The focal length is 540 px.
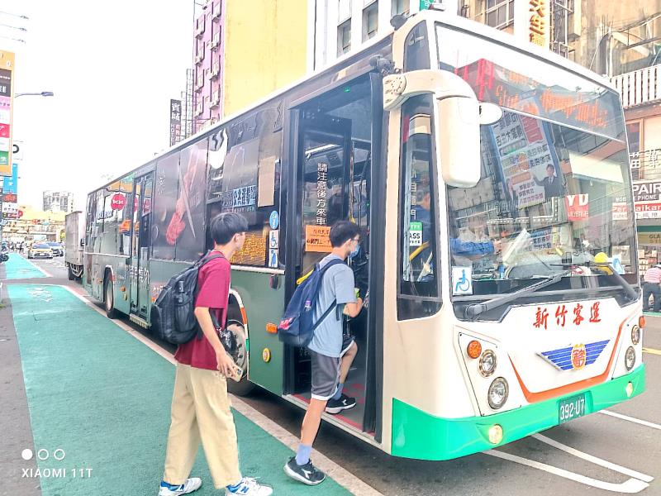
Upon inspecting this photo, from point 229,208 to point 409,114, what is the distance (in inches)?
111

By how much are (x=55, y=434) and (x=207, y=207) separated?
9.06 feet

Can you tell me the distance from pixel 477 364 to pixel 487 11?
21.5 metres

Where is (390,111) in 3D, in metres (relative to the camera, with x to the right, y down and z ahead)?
(0.39, -0.88, 3.48)

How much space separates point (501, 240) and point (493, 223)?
123 millimetres

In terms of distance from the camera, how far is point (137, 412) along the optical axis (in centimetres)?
513

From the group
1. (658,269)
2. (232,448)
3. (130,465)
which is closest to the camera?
(232,448)

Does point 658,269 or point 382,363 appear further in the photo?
point 658,269

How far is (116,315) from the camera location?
11453 millimetres

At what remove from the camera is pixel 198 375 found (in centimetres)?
320

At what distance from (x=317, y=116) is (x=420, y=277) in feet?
7.37

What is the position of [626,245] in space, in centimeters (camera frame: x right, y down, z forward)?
(233, -2, 425)

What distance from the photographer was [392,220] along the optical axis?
342 cm

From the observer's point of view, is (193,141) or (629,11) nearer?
(193,141)

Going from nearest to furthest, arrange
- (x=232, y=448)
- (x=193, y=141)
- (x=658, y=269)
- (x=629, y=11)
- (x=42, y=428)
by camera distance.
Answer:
(x=232, y=448) < (x=42, y=428) < (x=193, y=141) < (x=658, y=269) < (x=629, y=11)

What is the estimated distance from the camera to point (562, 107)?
12.6ft

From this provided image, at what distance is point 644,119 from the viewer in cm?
1784

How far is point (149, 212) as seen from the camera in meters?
8.45

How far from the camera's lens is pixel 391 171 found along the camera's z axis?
3.46m

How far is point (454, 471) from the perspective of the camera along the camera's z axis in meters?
3.83

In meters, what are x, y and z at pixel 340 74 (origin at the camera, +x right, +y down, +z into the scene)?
(0.08, -1.31, 4.08)

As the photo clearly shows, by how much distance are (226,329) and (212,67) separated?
37.7m

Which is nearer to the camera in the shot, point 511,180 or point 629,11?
point 511,180
